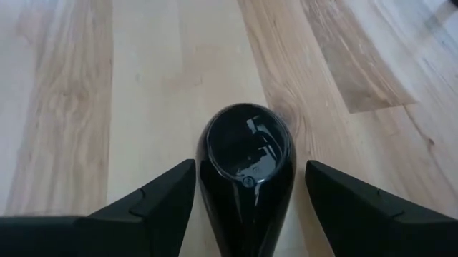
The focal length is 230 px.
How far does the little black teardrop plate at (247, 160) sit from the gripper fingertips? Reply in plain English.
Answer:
Distance from the fingertips to the little black teardrop plate at (247, 160): 0.012 meters.
